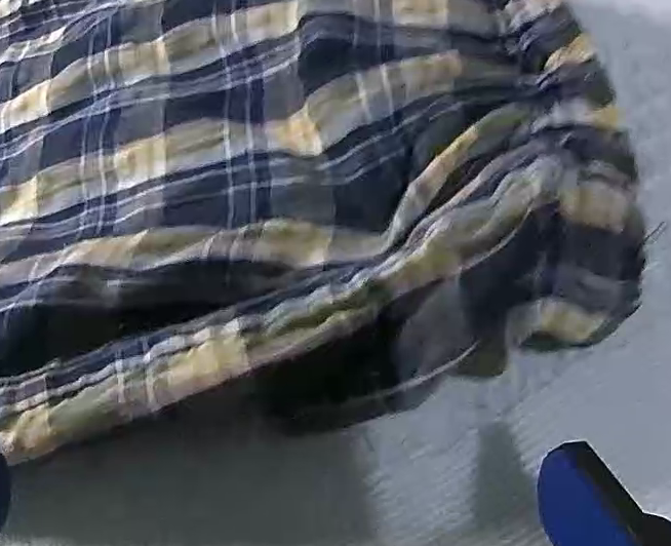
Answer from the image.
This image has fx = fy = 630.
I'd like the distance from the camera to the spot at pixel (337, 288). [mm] That's 126 mm.
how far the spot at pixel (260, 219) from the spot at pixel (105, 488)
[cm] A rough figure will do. ~8 cm
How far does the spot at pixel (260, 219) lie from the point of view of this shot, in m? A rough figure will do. Maybe 0.15 m.
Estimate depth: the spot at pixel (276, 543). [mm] Roughly 130 mm from the viewpoint.
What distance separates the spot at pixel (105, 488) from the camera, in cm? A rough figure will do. Around 14 cm.
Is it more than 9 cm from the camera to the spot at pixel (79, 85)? yes
